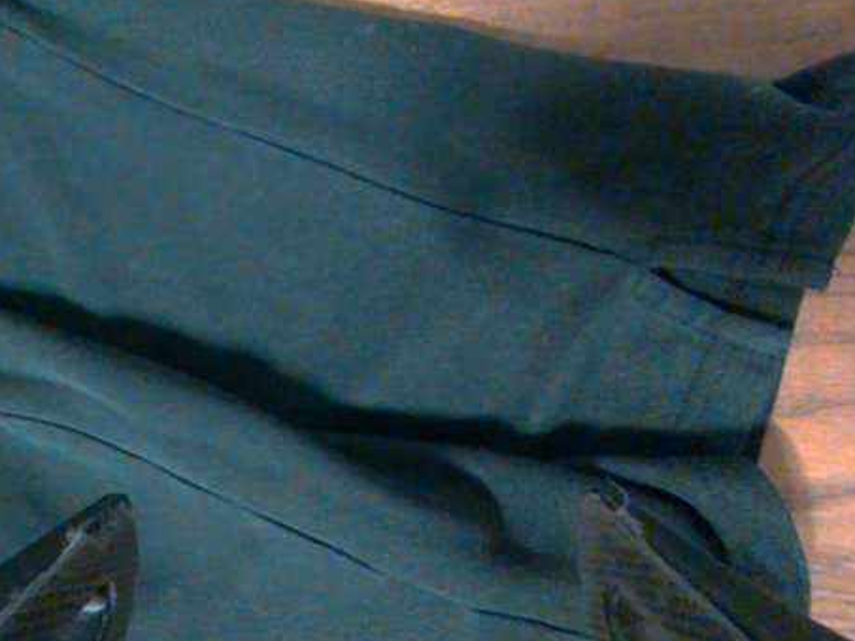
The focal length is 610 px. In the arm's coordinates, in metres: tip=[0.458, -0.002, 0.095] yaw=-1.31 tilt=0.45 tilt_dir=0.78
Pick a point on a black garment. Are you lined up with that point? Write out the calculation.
Black garment: at (276, 262)
Going straight down, the gripper lands at: (429, 413)
Error right in the image ≈ -0.051 m
Error up in the image ≈ 0.049 m
Image right, in the arm's axes = (cos(yaw), sin(yaw)) = (cos(-1.31), sin(-1.31)) = (0.258, -0.966)
Image up, in the arm's axes = (-sin(yaw), cos(yaw)) = (0.966, 0.258)
Move = error right × image right + error up × image up = -0.051 × (0.258, -0.966) + 0.049 × (0.966, 0.258) = (0.034, 0.062) m
Goal = tip + move = (0.458, -0.002) + (0.034, 0.062) = (0.492, 0.060) m
Length of the move = √(0.034² + 0.062²) = 0.071 m
Lined up (within 0.02 m)? 0.071 ≥ 0.02, so no
